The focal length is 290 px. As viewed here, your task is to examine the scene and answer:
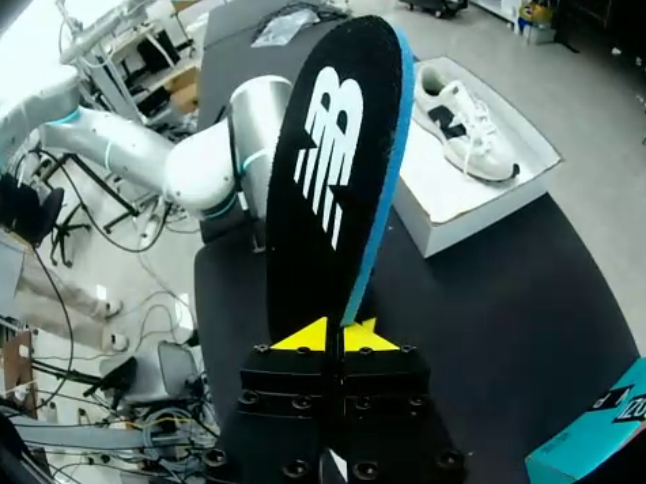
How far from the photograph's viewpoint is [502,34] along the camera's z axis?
6.551ft

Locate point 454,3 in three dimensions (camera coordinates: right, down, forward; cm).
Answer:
(155.8, -282.3, 227.5)

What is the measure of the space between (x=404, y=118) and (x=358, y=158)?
0.083 feet

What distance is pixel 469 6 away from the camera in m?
2.42

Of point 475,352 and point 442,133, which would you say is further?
point 442,133

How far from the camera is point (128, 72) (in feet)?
8.59

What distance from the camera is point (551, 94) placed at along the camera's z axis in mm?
1517

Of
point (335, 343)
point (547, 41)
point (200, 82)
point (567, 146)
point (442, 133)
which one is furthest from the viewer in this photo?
point (547, 41)

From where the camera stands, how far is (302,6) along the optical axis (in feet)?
3.13

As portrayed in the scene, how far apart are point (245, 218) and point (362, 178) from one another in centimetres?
48.7

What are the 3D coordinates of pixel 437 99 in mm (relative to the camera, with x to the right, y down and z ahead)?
(217, -269, 470)

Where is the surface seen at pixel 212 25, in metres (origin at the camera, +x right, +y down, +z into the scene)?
(-0.755, -1.400, 1.395)

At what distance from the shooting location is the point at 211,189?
1.139 ft

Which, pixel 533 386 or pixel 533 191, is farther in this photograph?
pixel 533 191

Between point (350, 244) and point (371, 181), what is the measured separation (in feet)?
0.08

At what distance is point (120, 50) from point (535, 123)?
4751mm

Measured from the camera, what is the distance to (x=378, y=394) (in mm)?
77

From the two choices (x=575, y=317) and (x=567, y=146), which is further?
(x=567, y=146)

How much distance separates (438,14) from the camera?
2290mm

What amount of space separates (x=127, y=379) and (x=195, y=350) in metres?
0.36

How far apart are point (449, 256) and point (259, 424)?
1.389 ft

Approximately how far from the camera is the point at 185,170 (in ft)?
1.09

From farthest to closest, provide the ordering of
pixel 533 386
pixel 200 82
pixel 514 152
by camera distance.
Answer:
pixel 200 82
pixel 514 152
pixel 533 386
